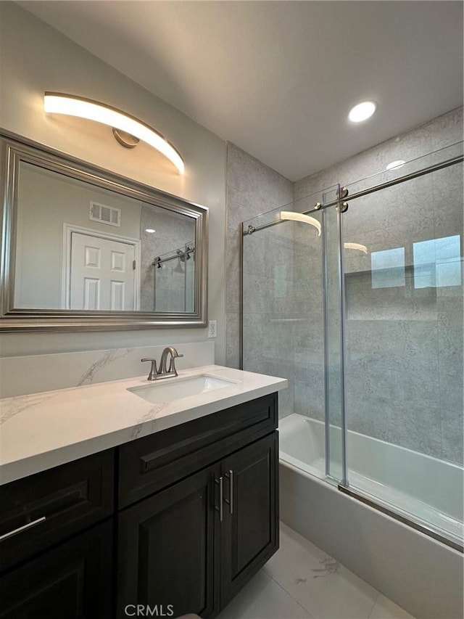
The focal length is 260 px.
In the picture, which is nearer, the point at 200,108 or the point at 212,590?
the point at 212,590

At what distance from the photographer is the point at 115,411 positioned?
0.83 meters

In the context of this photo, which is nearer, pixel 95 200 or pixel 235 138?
pixel 95 200

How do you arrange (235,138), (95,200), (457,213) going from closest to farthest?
1. (95,200)
2. (457,213)
3. (235,138)

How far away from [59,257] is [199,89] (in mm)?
1175

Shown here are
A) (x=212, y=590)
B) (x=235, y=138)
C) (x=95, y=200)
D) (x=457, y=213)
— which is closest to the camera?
(x=212, y=590)

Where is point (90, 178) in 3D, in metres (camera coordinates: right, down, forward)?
(-0.65, -0.61, 1.20)

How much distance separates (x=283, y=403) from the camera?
2123mm

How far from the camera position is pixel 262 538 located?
1.12 m

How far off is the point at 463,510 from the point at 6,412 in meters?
2.24

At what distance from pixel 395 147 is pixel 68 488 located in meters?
2.48

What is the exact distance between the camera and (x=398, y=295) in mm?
1785

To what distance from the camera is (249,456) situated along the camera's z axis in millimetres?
1066

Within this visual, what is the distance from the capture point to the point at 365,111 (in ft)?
5.20

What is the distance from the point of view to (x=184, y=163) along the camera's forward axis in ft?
5.17

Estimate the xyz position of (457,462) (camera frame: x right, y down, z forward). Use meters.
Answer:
(1.34, 0.91, 1.54)

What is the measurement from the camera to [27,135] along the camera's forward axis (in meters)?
1.04

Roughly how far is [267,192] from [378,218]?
0.87 metres

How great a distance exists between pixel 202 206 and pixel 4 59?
0.99 metres

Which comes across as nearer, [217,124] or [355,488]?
[355,488]

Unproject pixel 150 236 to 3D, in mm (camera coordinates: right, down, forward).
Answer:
(-440, -395, 1397)

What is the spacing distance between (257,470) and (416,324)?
1.39m

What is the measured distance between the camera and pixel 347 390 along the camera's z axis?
1908 mm
